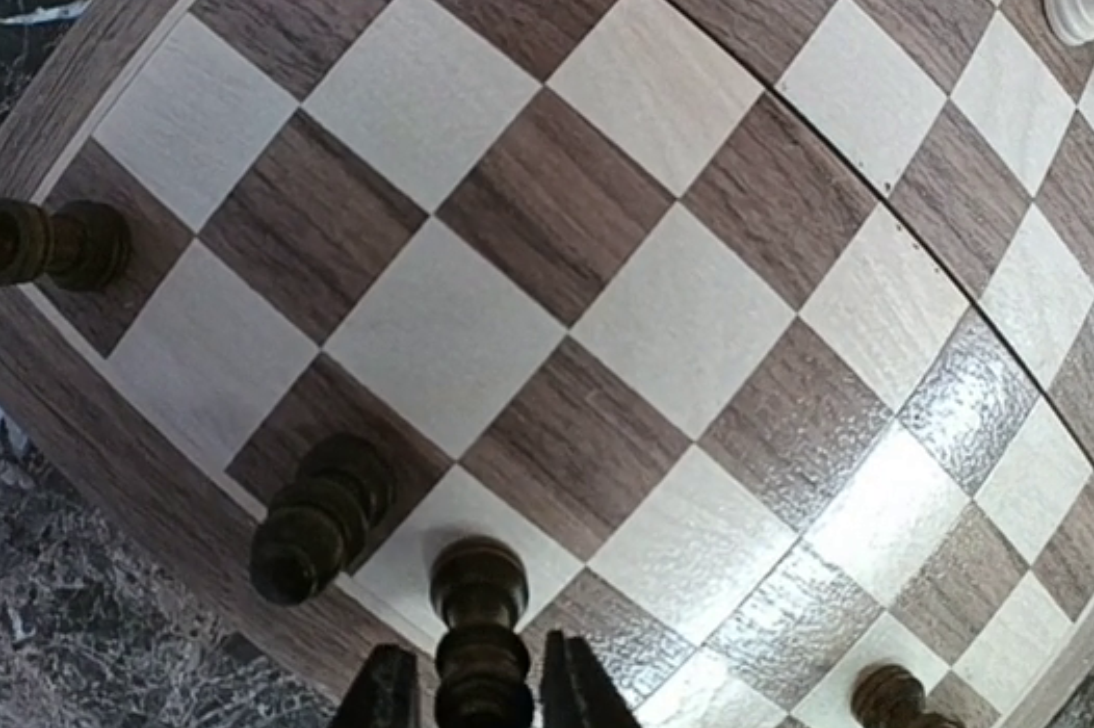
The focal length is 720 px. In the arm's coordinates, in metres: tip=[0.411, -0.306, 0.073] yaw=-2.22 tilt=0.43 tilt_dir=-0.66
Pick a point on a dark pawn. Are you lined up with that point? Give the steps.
Dark pawn: pixel (479, 589)
Where the gripper would land: (482, 670)
Offset right in the image ≈ 0.000 m
Offset up in the image ≈ 0.005 m
Image right, in the arm's axes = (cos(yaw), sin(yaw)) = (cos(-2.22), sin(-2.22)) = (-0.605, -0.797)
Image up, in the arm's axes = (-sin(yaw), cos(yaw)) = (0.797, -0.605)
Move = offset right * image right + offset up * image up = 0.000 * (-0.605, -0.797) + 0.005 * (0.797, -0.605) = (0.004, -0.003) m
Goal = tip + move = (0.411, -0.306) + (0.004, -0.003) = (0.415, -0.309) m
Distance to move = sqrt(0.004^2 + (-0.003)^2) = 0.005 m
Lined up (within 0.02 m)? 0.005 < 0.02, so yes
